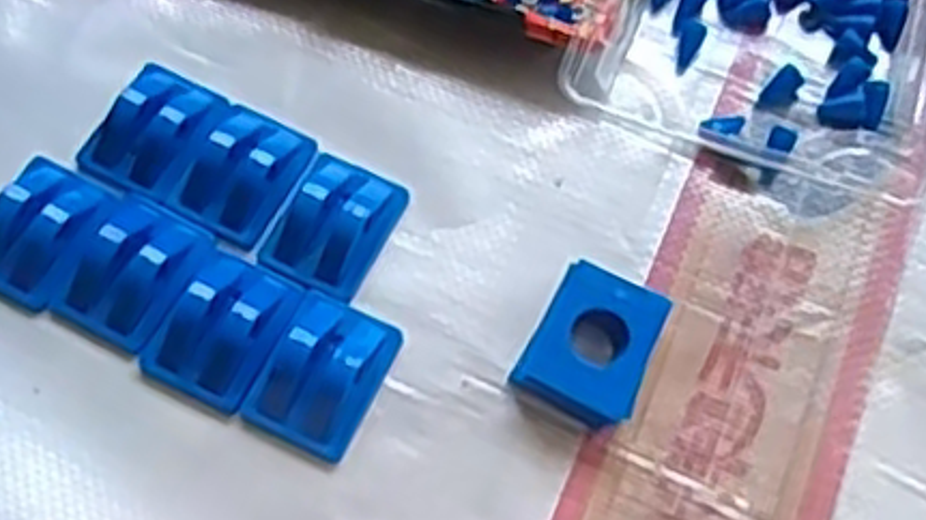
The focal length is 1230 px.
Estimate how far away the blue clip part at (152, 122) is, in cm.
40.5
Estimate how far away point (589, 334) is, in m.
0.36
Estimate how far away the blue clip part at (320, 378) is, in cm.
36.7
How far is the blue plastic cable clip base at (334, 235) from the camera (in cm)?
39.3
